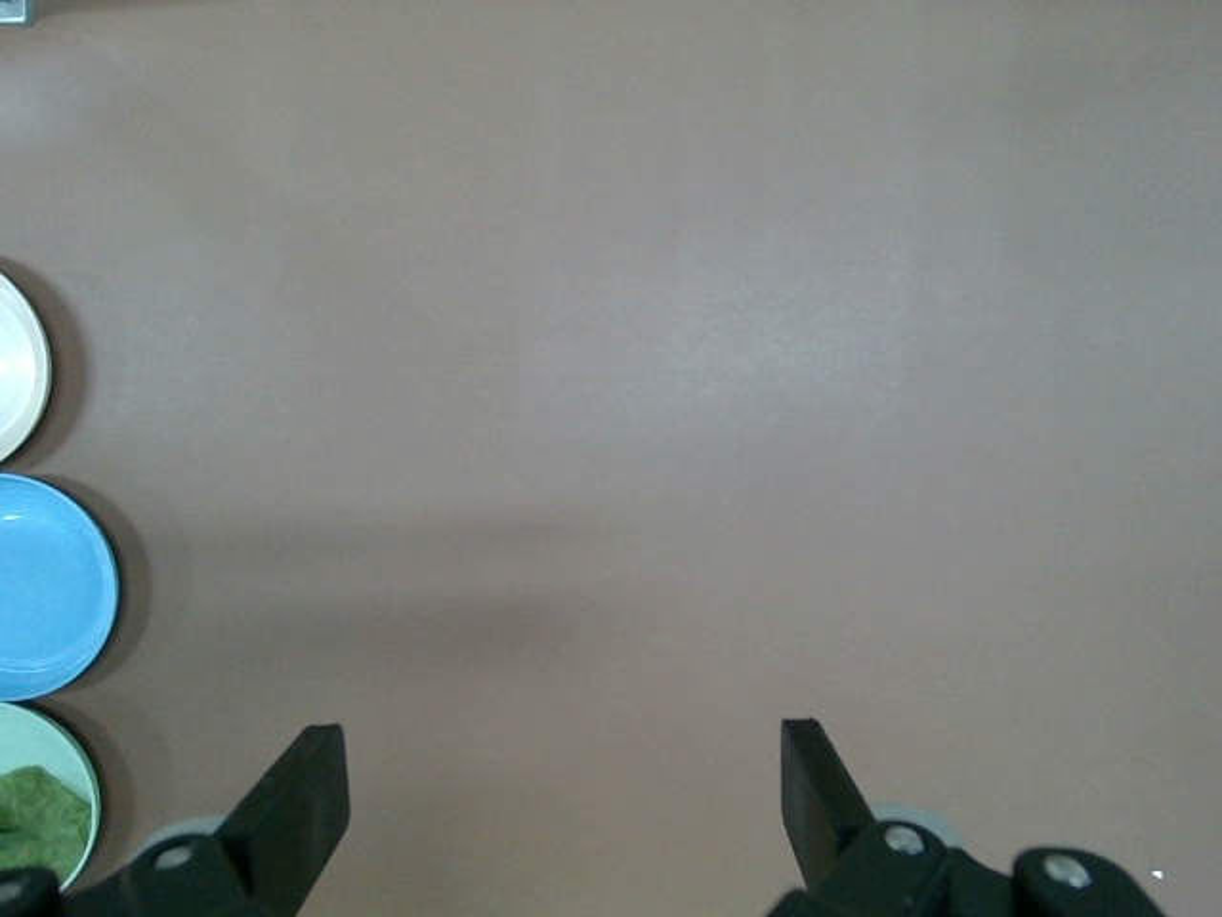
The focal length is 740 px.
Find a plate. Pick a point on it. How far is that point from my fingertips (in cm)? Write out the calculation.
Where the fingertips would meet: at (566, 730), depth: about 16.4 cm
Plate: at (58, 558), depth: about 65.1 cm
Forward = object depth - fingertip depth = 65.1 - 16.4 = 48.7 cm
Right of the fingertips: about -48.5 cm
Down from the fingertips: about 2.7 cm
Distance = sqrt(forward^2 + right^2 + down^2) = sqrt(48.7^2 + (-48.5)^2 + 2.7^2) = 68.8 cm
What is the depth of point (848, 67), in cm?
61.8
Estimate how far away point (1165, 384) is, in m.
0.63
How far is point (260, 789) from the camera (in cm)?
12.2
